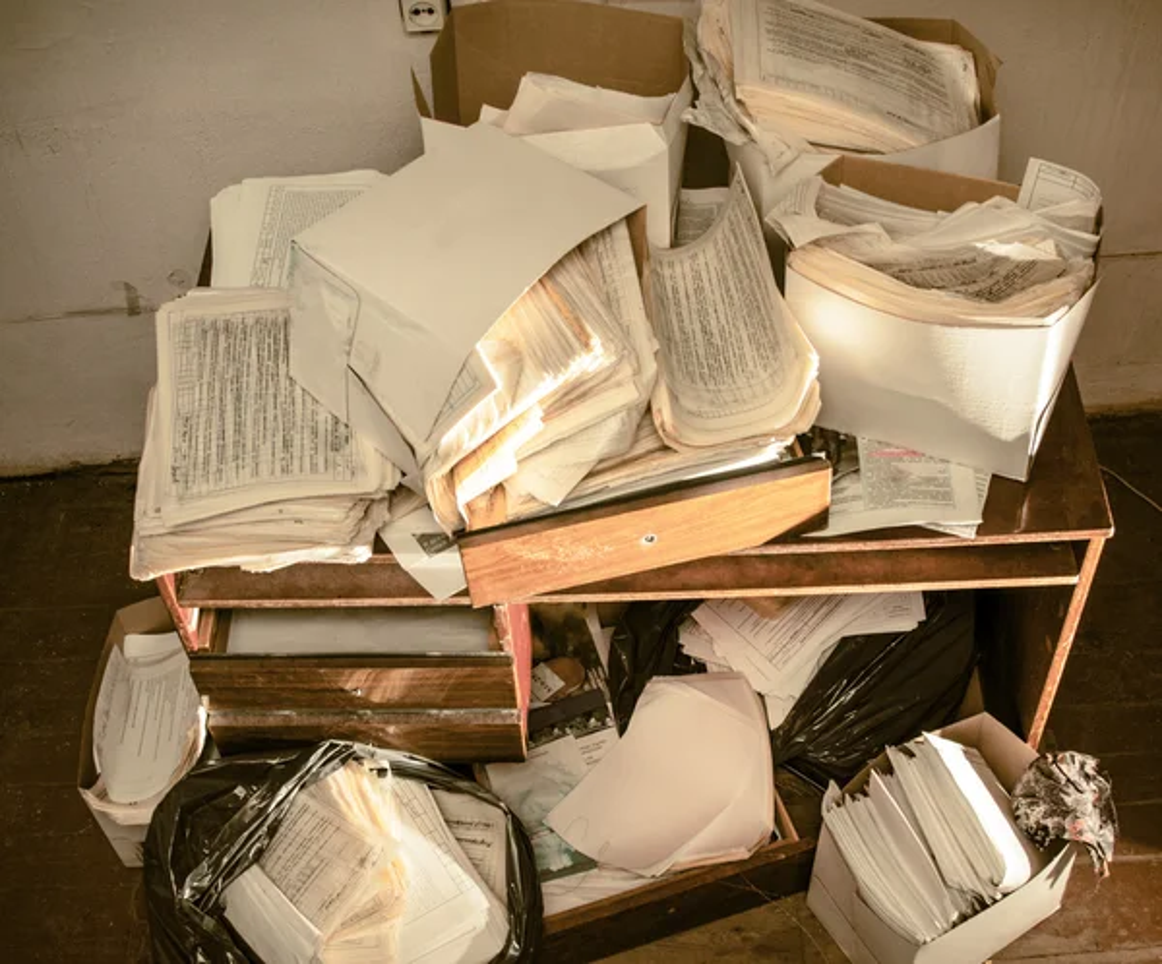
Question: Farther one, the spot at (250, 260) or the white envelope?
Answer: the spot at (250, 260)

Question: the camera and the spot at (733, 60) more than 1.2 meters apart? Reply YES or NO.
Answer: YES

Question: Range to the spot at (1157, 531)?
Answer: 2.59 meters

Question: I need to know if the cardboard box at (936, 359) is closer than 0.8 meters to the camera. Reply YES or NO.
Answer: NO

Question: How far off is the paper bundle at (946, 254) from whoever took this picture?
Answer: 1.84 meters

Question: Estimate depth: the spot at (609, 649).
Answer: 2.37 meters

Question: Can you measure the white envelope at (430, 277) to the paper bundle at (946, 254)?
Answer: 0.50 meters

